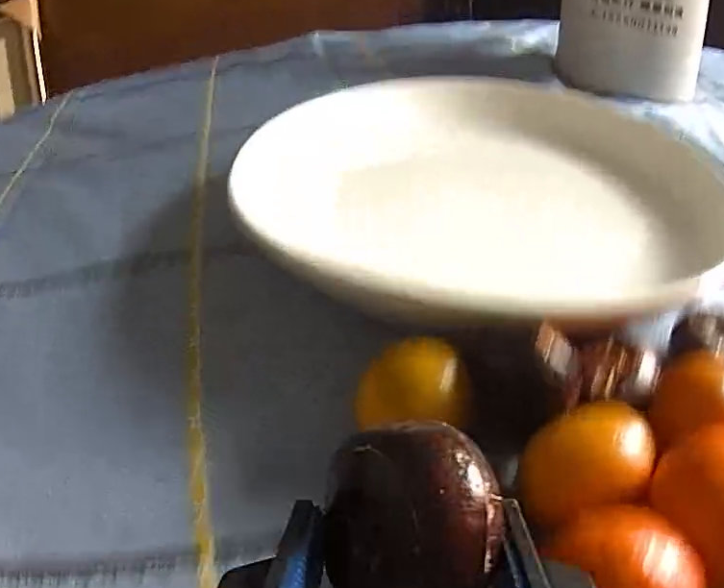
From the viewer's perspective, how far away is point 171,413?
208 millimetres

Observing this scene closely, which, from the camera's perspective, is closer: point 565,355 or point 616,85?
point 565,355

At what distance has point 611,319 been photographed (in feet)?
0.613

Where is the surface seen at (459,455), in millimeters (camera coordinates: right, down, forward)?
(17, 28, 99)

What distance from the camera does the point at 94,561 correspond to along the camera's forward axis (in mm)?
159

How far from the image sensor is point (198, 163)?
37.9 cm

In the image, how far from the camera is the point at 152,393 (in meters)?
0.216

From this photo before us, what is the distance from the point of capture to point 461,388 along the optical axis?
0.172 metres

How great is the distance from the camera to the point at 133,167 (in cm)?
38.5

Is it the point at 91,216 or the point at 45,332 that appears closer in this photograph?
the point at 45,332

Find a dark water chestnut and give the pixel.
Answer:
(411, 527)

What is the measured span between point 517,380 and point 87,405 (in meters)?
0.162

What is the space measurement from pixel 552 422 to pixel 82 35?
1178mm

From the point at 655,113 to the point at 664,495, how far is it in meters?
0.407

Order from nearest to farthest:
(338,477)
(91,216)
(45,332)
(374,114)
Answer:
(338,477) < (45,332) < (91,216) < (374,114)

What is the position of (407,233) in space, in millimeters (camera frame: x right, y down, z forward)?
(21, -28, 276)

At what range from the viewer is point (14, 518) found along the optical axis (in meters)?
0.172

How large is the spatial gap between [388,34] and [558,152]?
0.358m
